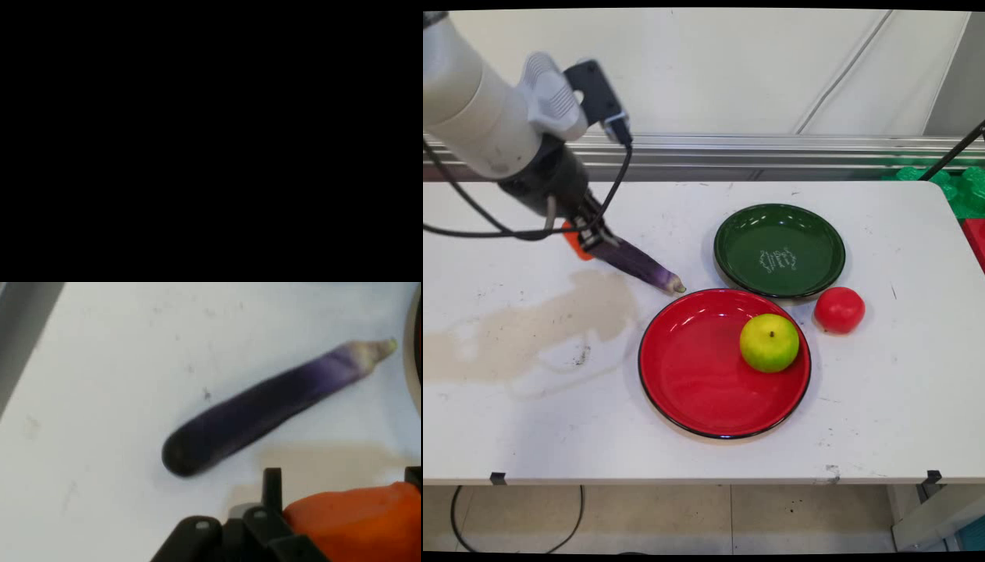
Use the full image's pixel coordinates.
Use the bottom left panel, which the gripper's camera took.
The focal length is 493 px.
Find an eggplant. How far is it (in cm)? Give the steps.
Position in the image: (262, 410)
Edges: (165, 464), (375, 341)
Apparent span = √((375 − 165)² + (464 − 341)²) = 243 px
Physical span ≈ 19.1 cm
Depth = focal length × physical span ÷ apparent span = 493 × 19.1 ÷ 243 = 38.8 cm
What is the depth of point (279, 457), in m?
0.404
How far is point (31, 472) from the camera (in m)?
0.472
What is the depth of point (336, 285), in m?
0.407
